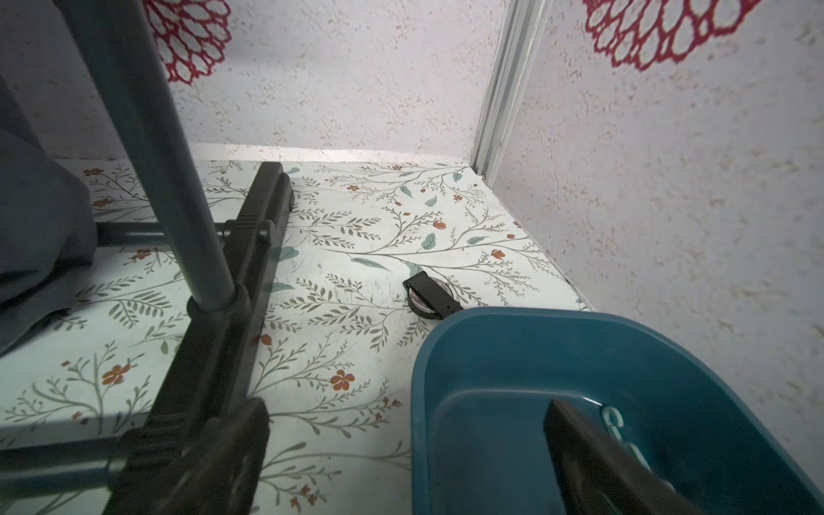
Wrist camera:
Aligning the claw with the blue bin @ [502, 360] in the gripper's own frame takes 59 millimetres right and 53 millimetres down.
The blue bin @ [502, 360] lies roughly 109 millimetres from the fingertips.
